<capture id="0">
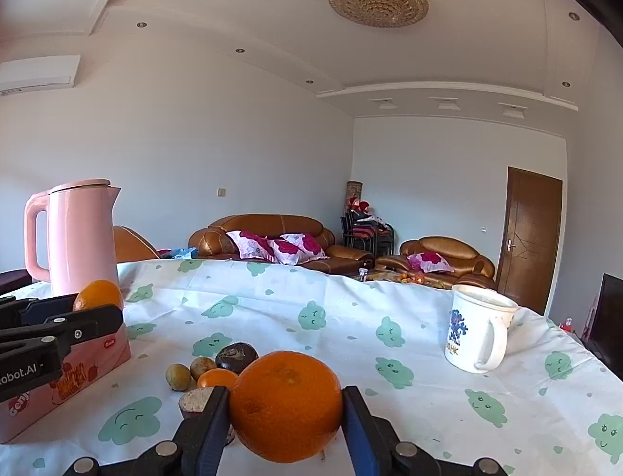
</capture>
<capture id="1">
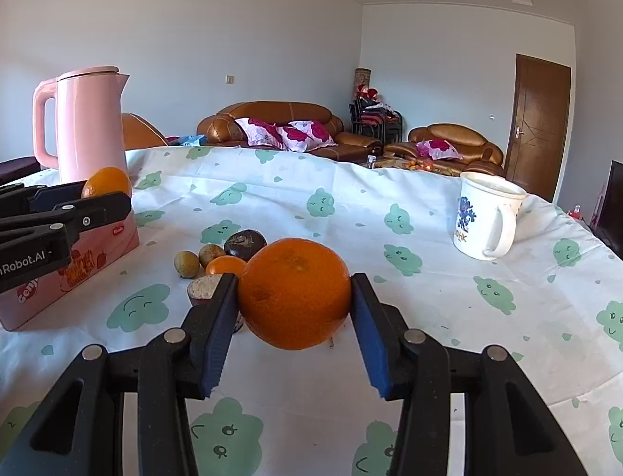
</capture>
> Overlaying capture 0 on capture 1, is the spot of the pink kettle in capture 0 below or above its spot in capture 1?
Below.
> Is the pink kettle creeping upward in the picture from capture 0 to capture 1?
Yes.
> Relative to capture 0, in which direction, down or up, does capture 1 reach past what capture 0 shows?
Down.
